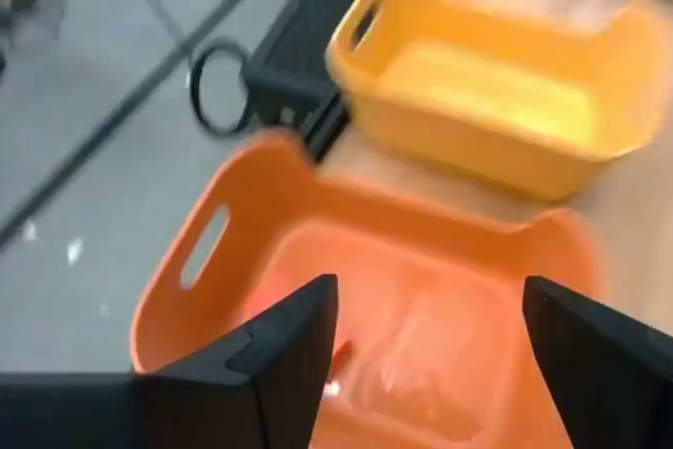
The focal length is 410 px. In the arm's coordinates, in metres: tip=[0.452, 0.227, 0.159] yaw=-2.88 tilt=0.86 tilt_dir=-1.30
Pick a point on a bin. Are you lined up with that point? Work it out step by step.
Bin: at (404, 313)
Where the gripper would land if lowered vertically: (413, 387)
Error right in the image ≈ -0.006 m
Error up in the image ≈ 0.045 m
Image right, in the arm's axes = (cos(yaw), sin(yaw)) = (cos(-2.88), sin(-2.88)) = (-0.966, -0.259)
Image up, in the arm's axes = (-sin(yaw), cos(yaw)) = (0.259, -0.966)
Move = error right · image right + error up · image up = -0.006 · (-0.966, -0.259) + 0.045 · (0.259, -0.966) = (0.017, -0.042) m
New position = tip + move = (0.452, 0.227) + (0.017, -0.042) = (0.469, 0.185) m
Distance to move = √(0.017² + (-0.042)²) = 0.045 m
Lined up (within 0.02 m)? 0.045 ≥ 0.02, so no
